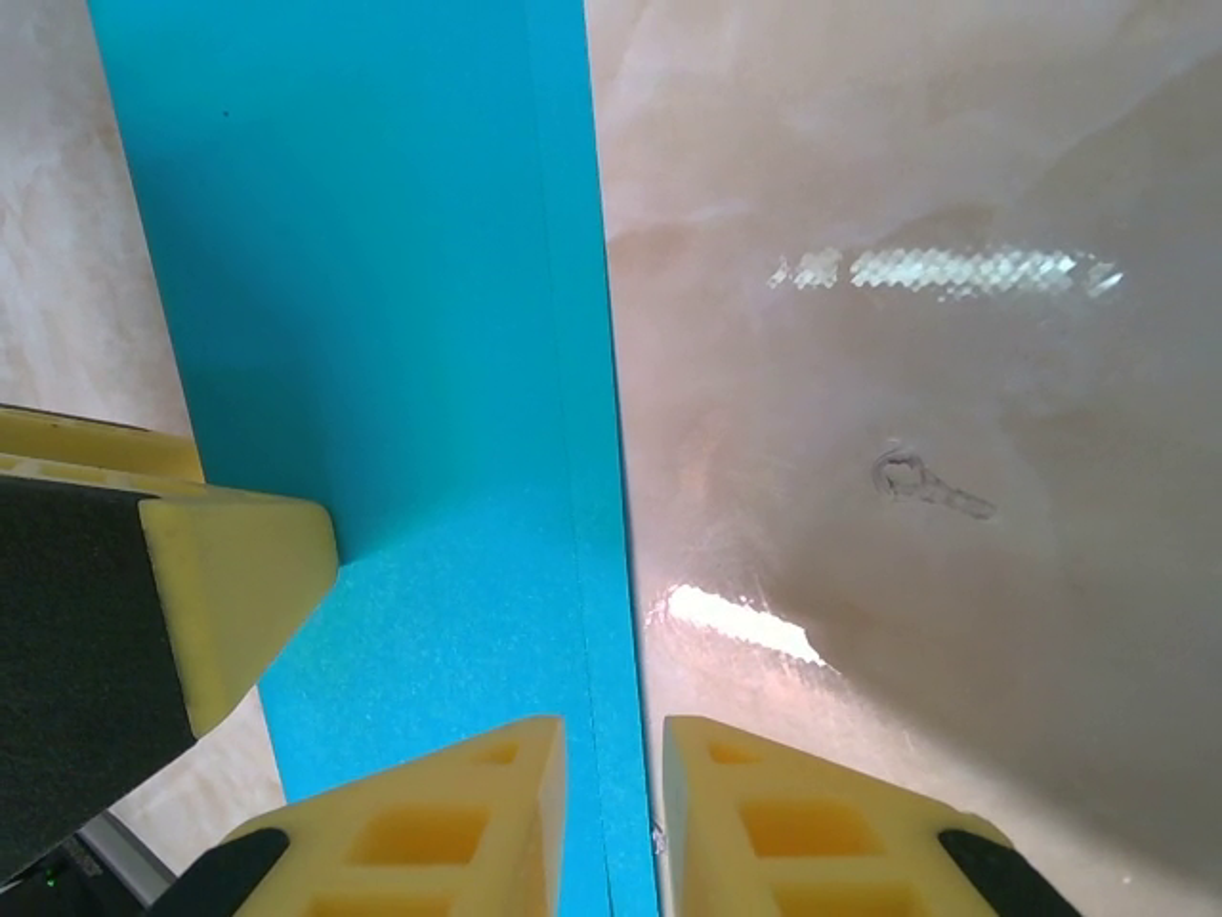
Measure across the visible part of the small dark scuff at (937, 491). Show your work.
True size ~ 1.4 cm
Endpoints: (877, 462), (990, 518)
Size in the image = sqrt((990 - 877)**2 + (518 - 462)**2) = 126 px
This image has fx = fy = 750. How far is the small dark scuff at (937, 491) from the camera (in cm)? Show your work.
Depth = focal length * true size / size in the image = 750 * 1.4 / 126 = 8.3 cm
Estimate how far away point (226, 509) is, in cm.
10.7
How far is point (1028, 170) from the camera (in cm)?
7.5
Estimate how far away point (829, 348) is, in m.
0.09
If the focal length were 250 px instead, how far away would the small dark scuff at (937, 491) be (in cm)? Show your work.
Depth = focal length * true size / size in the image = 250 * 1.4 / 126 = 2.8 cm
